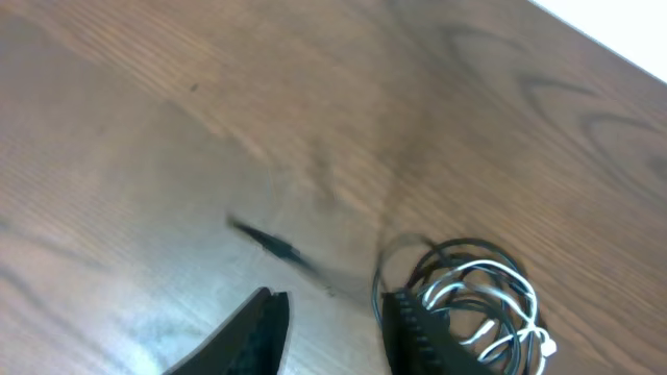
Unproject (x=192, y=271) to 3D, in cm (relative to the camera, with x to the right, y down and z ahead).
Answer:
(-15.1, 8.7, 35.5)

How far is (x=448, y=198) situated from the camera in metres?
0.385

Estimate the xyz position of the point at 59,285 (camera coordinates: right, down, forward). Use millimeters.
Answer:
(-283, 100, 343)

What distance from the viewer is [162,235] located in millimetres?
357

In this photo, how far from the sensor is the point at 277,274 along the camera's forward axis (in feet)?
1.188

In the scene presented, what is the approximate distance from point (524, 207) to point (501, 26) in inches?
8.74

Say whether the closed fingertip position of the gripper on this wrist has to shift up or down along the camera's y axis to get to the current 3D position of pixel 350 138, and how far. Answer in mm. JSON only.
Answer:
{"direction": "up", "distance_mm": 91}

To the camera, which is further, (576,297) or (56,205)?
(576,297)

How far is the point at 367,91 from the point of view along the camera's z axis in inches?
15.41

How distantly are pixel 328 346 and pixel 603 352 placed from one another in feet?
1.025

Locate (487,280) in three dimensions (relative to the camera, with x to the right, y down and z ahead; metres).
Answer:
(0.170, 0.104, 0.378)

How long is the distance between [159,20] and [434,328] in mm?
441

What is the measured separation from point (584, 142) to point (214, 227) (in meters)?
0.442

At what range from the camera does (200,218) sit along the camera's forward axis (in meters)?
0.362

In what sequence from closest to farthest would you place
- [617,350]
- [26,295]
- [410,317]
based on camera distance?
[410,317]
[26,295]
[617,350]

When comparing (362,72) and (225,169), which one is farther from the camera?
(362,72)

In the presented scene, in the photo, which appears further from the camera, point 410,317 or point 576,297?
point 576,297

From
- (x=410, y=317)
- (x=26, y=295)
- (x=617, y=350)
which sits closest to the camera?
(x=410, y=317)

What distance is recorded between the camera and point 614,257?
392mm

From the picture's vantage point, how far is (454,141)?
15.44 inches

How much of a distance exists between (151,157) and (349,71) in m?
0.240

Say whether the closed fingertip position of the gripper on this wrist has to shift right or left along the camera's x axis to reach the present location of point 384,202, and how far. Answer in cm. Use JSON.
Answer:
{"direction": "right", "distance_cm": 5.5}

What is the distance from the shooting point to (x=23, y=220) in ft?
1.136

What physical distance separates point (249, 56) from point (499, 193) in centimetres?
32.7

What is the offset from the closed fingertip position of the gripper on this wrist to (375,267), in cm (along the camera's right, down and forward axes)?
(4.4, 5.3, 27.6)

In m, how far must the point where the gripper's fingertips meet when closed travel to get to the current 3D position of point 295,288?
0.280

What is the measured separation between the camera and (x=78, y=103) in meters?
0.364
